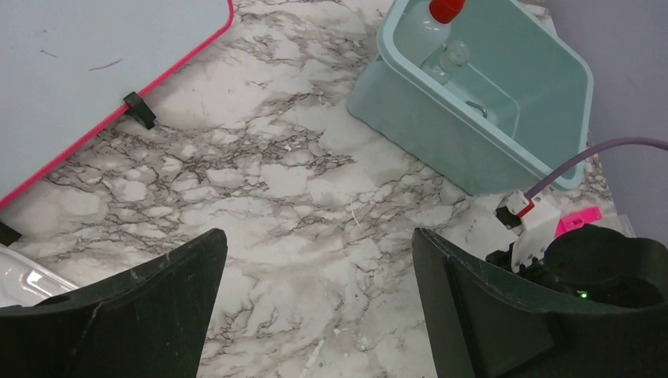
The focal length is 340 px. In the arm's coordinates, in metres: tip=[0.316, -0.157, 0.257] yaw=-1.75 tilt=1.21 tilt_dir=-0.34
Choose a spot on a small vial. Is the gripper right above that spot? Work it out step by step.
Small vial: at (439, 66)
Going straight down, the gripper lands at: (238, 274)
Error right in the picture ≈ 0.233 m
Error up in the picture ≈ 0.278 m
Picture right, in the arm's axes = (cos(yaw), sin(yaw)) = (cos(-1.75), sin(-1.75)) = (-0.178, -0.984)
Picture up, in the arm's axes = (-sin(yaw), cos(yaw)) = (0.984, -0.178)
Move = error right · picture right + error up · picture up = 0.233 · (-0.178, -0.984) + 0.278 · (0.984, -0.178) = (0.232, -0.279) m
Goal = tip + move = (0.316, -0.157) + (0.232, -0.279) = (0.548, -0.436) m
Length of the move = √(0.232² + (-0.279)²) = 0.363 m
Lined up (within 0.02 m)? 0.363 ≥ 0.02, so no
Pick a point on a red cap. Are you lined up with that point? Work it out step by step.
Red cap: at (443, 16)
Going straight down, the gripper lands at: (238, 274)
Error right in the picture ≈ 0.192 m
Error up in the picture ≈ 0.295 m
Picture right, in the arm's axes = (cos(yaw), sin(yaw)) = (cos(-1.75), sin(-1.75)) = (-0.178, -0.984)
Picture up, in the arm's axes = (-sin(yaw), cos(yaw)) = (0.984, -0.178)
Move = error right · picture right + error up · picture up = 0.192 · (-0.178, -0.984) + 0.295 · (0.984, -0.178) = (0.256, -0.241) m
Goal = tip + move = (0.316, -0.157) + (0.256, -0.241) = (0.572, -0.398) m
Length of the move = √(0.256² + (-0.241)²) = 0.352 m
Lined up (within 0.02 m)? 0.352 ≥ 0.02, so no
